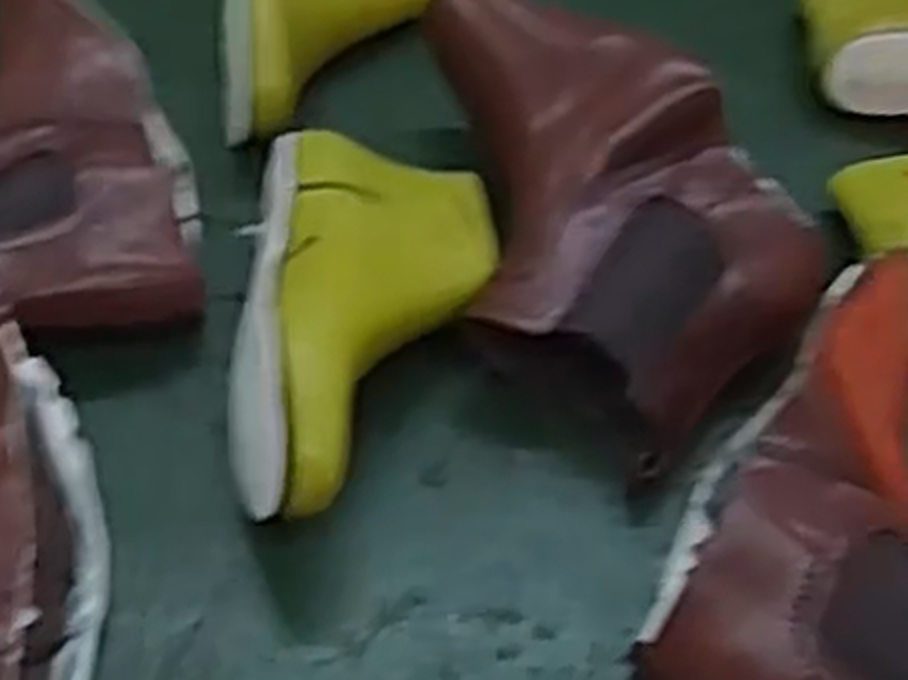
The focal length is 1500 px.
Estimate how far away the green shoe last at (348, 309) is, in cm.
66.8
